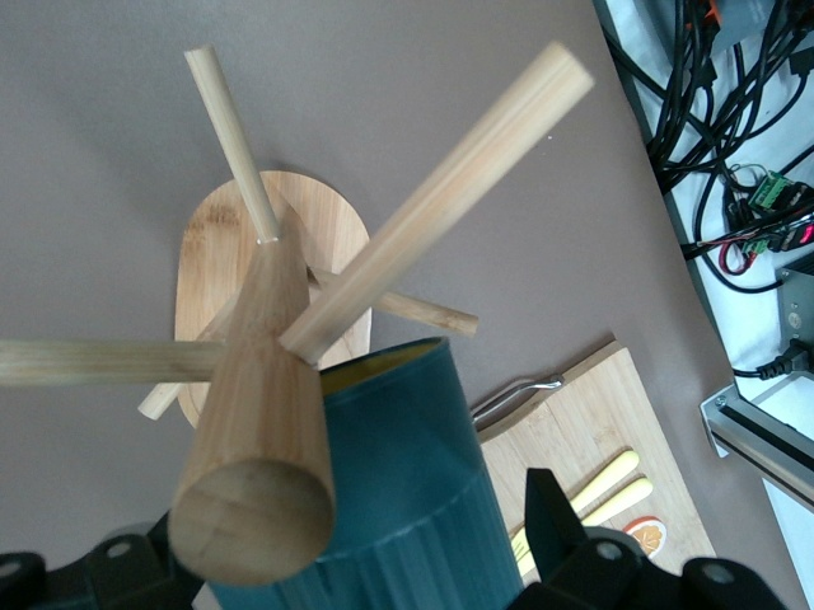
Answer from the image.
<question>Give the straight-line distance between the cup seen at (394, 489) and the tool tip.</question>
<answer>I'd put it at 5.0 cm.</answer>
